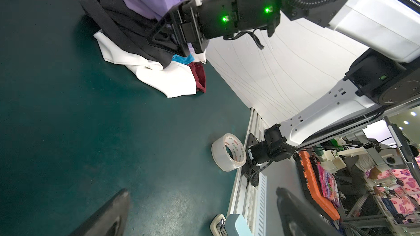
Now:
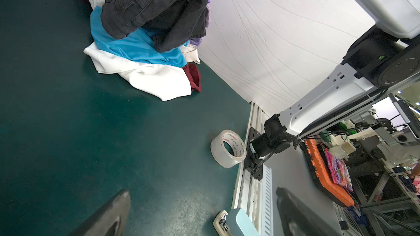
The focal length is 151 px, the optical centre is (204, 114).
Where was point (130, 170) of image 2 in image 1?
[132, 164]
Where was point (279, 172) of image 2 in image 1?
[273, 181]
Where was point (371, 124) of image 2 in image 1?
[364, 143]
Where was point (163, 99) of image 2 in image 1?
[168, 96]
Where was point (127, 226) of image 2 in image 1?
[126, 223]
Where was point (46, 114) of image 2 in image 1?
[50, 97]
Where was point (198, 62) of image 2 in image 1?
[204, 62]
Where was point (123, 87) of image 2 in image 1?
[130, 79]
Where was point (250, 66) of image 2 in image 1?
[254, 72]
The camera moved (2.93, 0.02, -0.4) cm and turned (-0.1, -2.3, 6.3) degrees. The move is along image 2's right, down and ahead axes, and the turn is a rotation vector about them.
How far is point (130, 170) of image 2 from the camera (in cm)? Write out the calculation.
Same point in image 1: (132, 164)
Lens distortion: small
With the camera's turn undone = (132, 164) rotated by (0.1, 2.3, -6.3) degrees = (145, 170)
Disparity in x = 145 - 130 = 15 px
Pixels from centre = 145 - 204 = -59 px
Depth = (focal length × move right - pixels from centre × move ahead) / disparity = (151 × 2.93 - (-59) × (-0.4)) / 15 = (442.43 - 23.6) / 15 = 418.83 / 15 = 27.9 cm
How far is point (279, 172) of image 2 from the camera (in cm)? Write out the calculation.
Same point in image 1: (273, 181)
Lens distortion: small
With the camera's turn undone = (273, 181) rotated by (0.1, 2.3, -6.3) degrees = (288, 174)
Disparity in x = 288 - 279 = 9 px, too small to triangulate
Depth ≈ 58.0 cm
